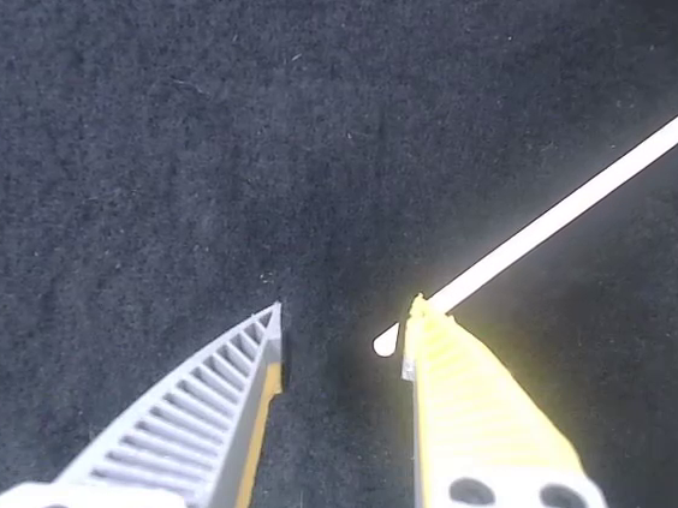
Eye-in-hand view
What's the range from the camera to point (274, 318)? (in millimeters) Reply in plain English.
In this image, the depth of point (274, 318) is roughly 125 mm.
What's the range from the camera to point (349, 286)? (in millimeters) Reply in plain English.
In this image, the depth of point (349, 286) is roughly 149 mm.
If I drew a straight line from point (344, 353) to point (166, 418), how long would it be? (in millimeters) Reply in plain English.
From point (344, 353) to point (166, 418) it is 63 mm.
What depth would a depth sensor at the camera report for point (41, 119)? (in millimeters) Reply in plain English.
Point (41, 119) appears at a camera distance of 149 mm.
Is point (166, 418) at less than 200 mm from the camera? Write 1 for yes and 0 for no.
1
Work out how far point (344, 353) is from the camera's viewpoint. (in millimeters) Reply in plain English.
Point (344, 353) lies at roughly 149 mm from the camera.
